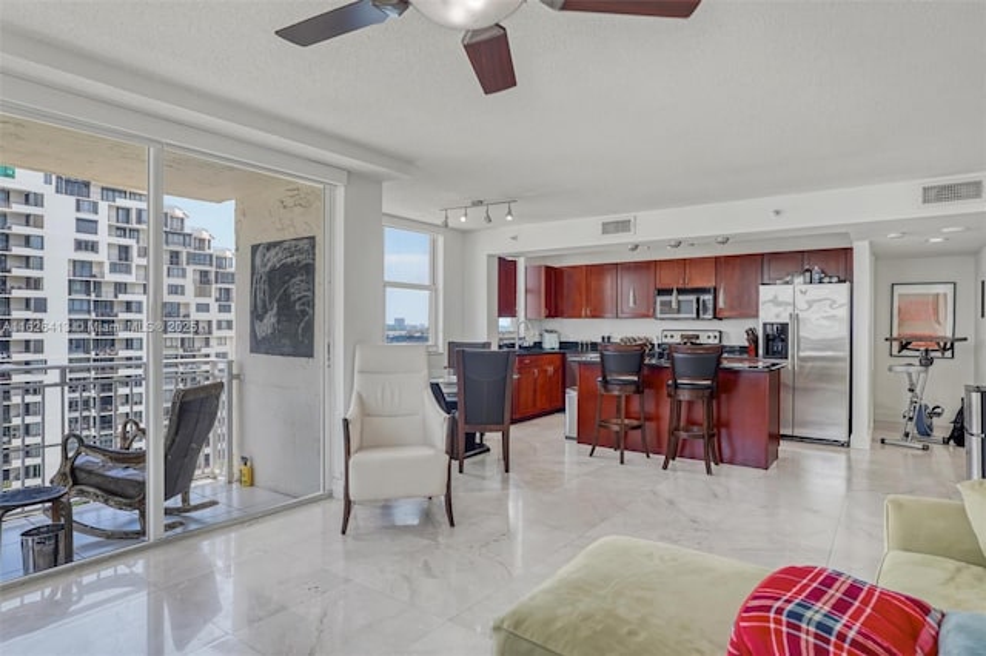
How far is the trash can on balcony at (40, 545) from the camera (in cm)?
285.2
